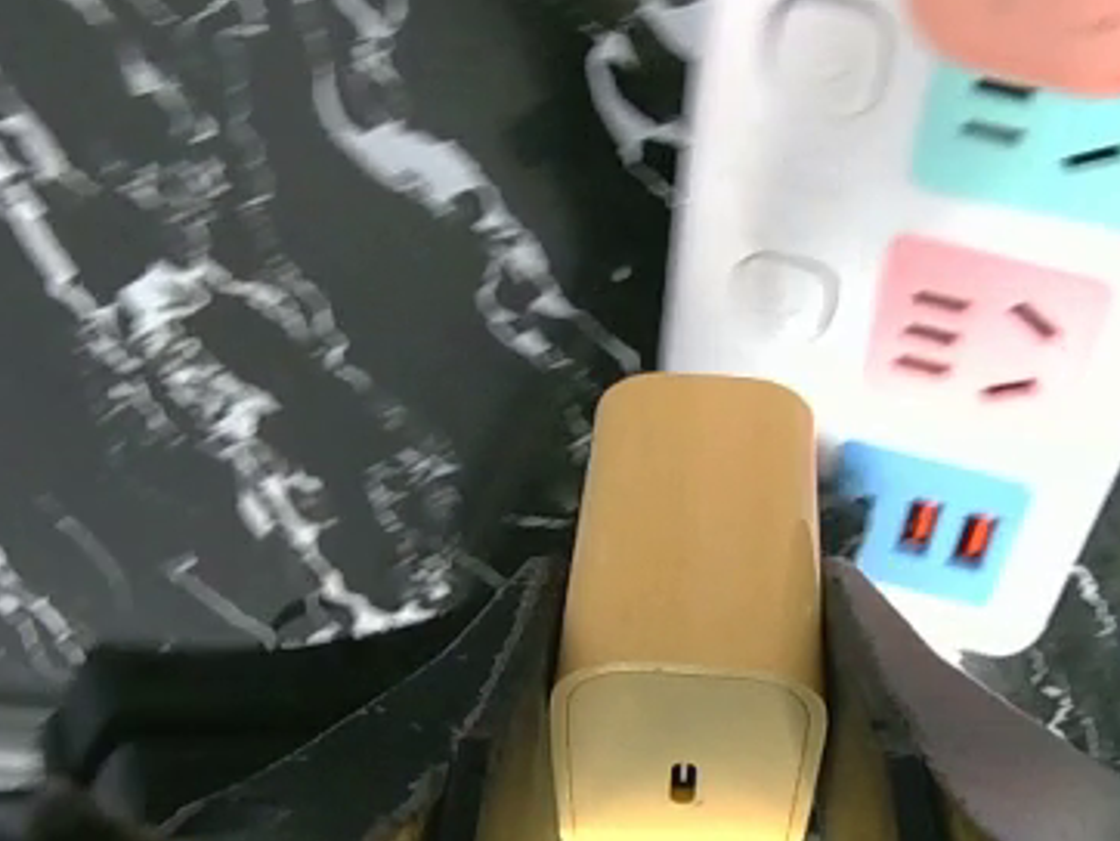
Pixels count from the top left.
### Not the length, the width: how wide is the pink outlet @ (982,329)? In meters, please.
0.032 meters

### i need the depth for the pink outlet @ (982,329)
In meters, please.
0.186 meters

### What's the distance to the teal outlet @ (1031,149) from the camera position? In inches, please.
6.5 inches

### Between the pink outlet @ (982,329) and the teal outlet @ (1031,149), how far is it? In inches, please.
1.2 inches

